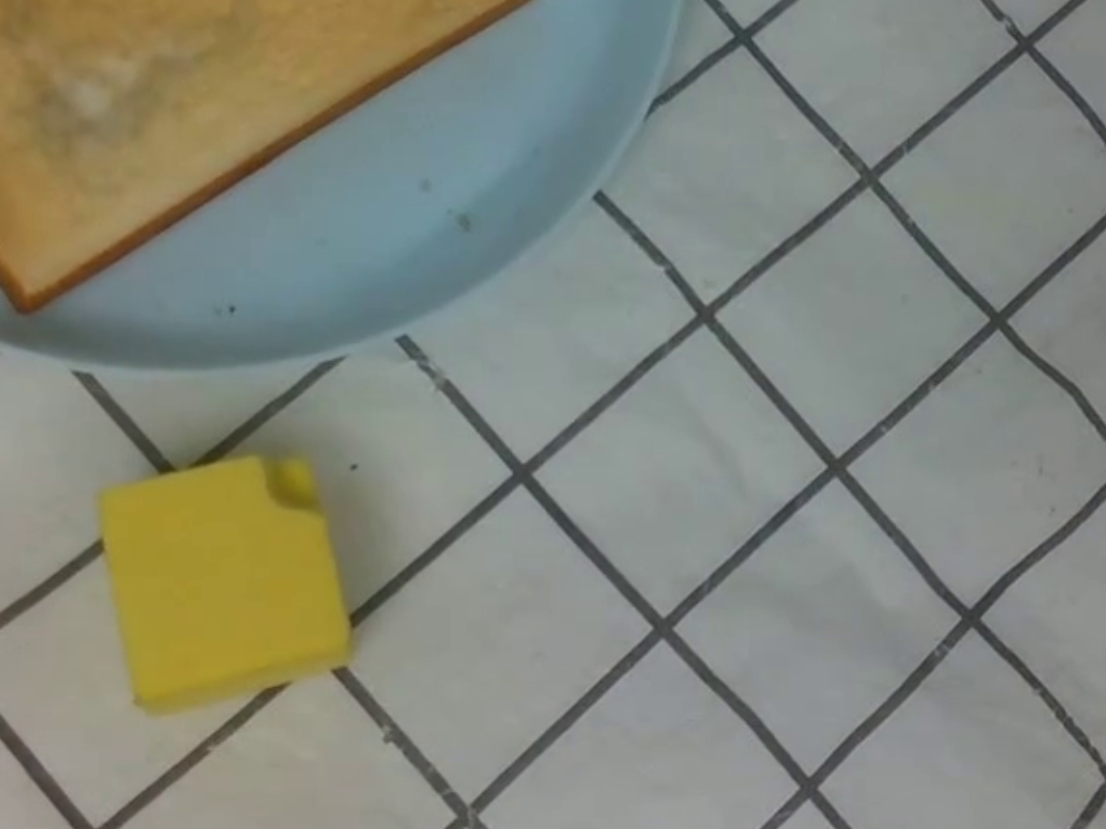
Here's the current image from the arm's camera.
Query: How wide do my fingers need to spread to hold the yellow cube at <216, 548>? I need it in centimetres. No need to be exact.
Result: Something like 3 cm.
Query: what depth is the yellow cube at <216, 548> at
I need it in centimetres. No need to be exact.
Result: I'd say 29 cm.
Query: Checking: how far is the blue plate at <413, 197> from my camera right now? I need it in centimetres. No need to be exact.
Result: Approximately 34 cm.
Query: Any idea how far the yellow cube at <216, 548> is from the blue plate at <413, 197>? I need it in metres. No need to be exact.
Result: Roughly 0.08 m in a straight line.
